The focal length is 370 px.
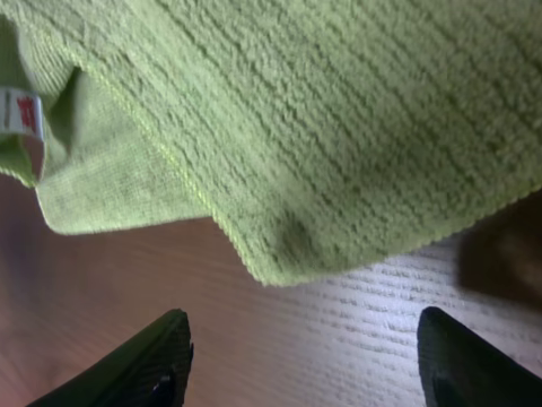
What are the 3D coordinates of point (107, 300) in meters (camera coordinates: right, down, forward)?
(-0.096, 0.057, 0.225)

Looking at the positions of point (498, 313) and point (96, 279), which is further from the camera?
point (96, 279)

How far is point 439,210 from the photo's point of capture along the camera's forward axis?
84mm

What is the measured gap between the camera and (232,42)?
9.9cm

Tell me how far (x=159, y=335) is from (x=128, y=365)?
0.49 inches

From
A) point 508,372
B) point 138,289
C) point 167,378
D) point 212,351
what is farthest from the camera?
point 138,289

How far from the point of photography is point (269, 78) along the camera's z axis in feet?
0.314

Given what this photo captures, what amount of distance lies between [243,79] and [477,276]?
8.4 cm

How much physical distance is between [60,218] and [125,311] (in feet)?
0.204

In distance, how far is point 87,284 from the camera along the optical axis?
0.777 feet

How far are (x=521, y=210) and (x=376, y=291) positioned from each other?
0.161 ft

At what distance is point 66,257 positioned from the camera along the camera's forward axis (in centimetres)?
24.7

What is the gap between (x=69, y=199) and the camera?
7.47 inches

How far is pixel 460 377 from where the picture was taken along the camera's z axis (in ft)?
0.228

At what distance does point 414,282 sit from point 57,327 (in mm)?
272

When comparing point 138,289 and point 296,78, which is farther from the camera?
point 138,289

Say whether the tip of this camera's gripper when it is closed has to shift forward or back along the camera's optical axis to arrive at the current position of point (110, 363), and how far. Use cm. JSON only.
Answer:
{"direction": "back", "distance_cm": 2.6}

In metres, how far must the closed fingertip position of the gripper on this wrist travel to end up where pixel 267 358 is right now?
0.068

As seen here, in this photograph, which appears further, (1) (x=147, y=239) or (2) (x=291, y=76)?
(1) (x=147, y=239)

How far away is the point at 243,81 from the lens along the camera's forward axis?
99mm

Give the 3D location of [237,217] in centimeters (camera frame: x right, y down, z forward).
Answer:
(-1.0, 0.4, 11.5)

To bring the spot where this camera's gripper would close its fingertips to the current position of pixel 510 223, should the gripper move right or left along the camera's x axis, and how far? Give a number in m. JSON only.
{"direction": "right", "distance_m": 0.055}

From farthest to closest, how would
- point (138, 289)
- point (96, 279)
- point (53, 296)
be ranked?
point (53, 296), point (96, 279), point (138, 289)

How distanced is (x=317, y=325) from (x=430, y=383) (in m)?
0.054

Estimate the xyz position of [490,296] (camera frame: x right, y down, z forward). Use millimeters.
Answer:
(61, 26, 96)

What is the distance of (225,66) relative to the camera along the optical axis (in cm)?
10.1

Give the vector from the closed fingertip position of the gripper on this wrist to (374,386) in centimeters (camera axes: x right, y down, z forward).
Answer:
(2.9, 2.9, 3.0)
